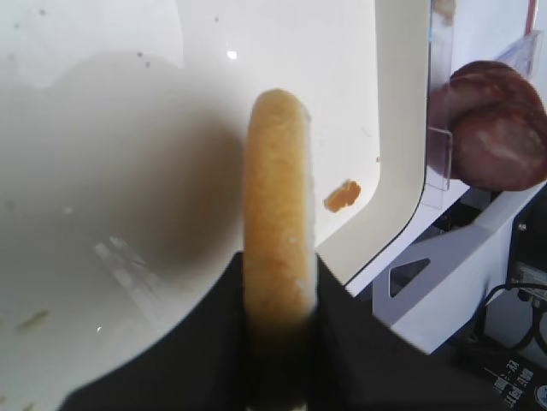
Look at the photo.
range to the point at (117, 173): 14.1 centimeters
depth of the point at (273, 187): 8.5 centimeters
depth at the point at (452, 68): 27.0 centimeters
est. distance the point at (14, 62) to the point at (452, 68): 24.6 centimeters
the point at (84, 163) depth value: 13.3 centimeters
excess range of the point at (226, 20) relative to the point at (14, 62): 3.7 centimeters
the point at (486, 94) camera depth: 22.3 centimeters
